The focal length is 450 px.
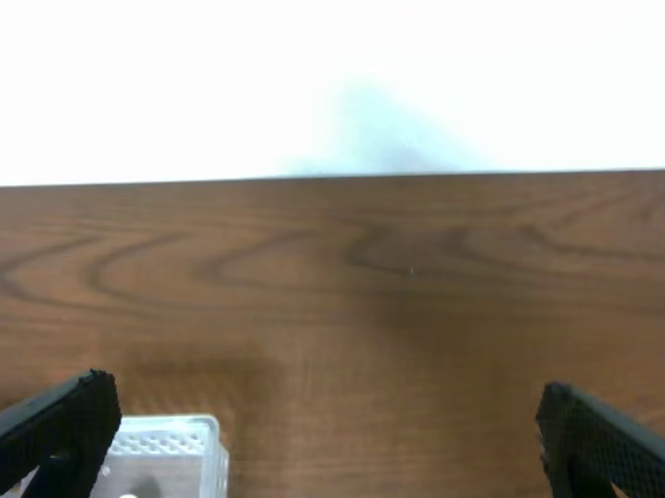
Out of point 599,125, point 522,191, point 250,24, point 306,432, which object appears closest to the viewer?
point 250,24

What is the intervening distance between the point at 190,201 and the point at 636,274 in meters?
0.42

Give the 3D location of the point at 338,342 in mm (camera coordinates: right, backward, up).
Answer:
(5, -377, -78)

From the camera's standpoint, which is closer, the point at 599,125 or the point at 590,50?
the point at 590,50

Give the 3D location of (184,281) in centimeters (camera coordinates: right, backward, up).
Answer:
(-13.4, -40.5, -3.0)

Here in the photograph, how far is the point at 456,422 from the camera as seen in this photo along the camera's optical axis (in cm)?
34.5

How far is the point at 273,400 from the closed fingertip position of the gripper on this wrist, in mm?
276

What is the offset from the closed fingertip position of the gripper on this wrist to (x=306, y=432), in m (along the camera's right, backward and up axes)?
(-0.018, -0.247, -0.105)

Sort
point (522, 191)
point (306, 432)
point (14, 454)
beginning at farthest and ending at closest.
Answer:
1. point (522, 191)
2. point (306, 432)
3. point (14, 454)

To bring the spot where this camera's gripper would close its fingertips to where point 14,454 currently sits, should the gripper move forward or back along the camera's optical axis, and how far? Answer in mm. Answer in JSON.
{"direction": "back", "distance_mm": 30}

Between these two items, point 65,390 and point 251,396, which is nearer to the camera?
point 65,390

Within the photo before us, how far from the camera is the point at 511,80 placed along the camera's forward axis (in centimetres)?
36.5

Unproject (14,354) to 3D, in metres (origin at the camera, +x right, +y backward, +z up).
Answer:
(-0.269, -0.372, -0.090)

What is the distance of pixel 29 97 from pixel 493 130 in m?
0.40

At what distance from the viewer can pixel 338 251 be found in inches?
16.55

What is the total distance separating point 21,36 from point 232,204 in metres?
0.21

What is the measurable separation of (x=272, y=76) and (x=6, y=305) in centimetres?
31.0

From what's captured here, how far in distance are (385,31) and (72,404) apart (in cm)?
31.8

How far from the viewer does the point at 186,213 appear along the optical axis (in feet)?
1.45

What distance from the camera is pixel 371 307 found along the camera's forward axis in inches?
15.44

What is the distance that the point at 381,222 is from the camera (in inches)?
17.16

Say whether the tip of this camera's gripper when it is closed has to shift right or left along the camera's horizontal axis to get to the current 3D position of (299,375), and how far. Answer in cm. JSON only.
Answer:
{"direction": "left", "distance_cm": 2.4}

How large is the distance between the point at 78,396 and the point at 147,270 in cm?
35.3

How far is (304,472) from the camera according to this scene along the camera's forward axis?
1.077 feet

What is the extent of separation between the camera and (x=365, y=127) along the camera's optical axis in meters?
0.40

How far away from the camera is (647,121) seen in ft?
1.33

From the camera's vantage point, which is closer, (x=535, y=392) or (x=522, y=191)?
(x=535, y=392)
